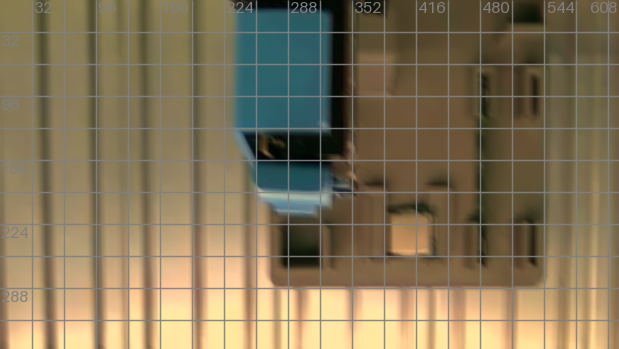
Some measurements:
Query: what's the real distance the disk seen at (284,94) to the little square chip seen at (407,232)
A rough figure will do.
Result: about 32cm
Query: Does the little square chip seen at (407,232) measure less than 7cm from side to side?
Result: yes
